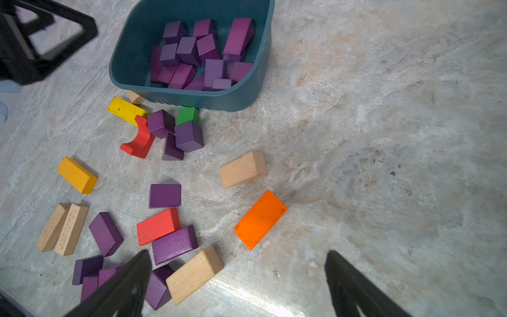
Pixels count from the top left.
1. How broad is the red block at (158, 226)? In inches, please. Leave out the unit.
1.2
2. I'm curious how long the red block at (158, 226) is. In inches, please. Leave out the unit.
2.6
3. Please estimate the real-world length of the orange block at (261, 219), taking its longest visible dimension. In inches, please. Leave out the unit.
2.5
4. Does the table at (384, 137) or the red block at (158, 226) sit farther from the camera?
red block
